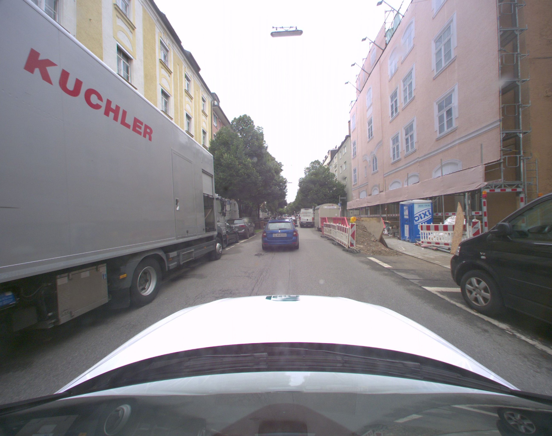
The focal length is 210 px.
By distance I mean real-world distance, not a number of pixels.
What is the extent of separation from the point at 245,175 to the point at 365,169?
13.5 metres

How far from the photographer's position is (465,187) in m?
9.02

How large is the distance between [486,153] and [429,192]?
298 centimetres

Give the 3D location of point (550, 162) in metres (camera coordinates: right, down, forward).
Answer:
(10.87, -2.17, 8.29)

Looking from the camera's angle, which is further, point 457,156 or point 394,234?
point 394,234

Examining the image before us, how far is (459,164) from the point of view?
10.2 m

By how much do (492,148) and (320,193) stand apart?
82.0 ft

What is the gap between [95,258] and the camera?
2777 mm

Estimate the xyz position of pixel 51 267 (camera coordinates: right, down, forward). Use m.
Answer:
(-2.42, 0.53, 2.19)

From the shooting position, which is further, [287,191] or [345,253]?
[287,191]

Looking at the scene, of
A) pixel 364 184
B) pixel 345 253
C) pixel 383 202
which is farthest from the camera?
pixel 364 184

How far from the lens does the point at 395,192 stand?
15042mm

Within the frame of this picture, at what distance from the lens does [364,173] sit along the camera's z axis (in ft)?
76.8

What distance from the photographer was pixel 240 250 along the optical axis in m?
9.96

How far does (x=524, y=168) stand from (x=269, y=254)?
10.6 m

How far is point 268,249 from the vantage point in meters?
9.01

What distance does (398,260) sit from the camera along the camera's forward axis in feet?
23.6

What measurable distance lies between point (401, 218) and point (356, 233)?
3311 mm

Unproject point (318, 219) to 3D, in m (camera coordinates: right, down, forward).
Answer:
(4.09, 0.28, 21.92)

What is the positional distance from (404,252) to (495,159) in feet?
16.8

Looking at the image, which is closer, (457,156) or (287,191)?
(457,156)

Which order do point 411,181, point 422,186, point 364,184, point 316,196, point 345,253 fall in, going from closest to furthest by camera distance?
point 345,253 → point 422,186 → point 411,181 → point 364,184 → point 316,196

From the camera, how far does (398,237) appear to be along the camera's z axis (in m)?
12.8
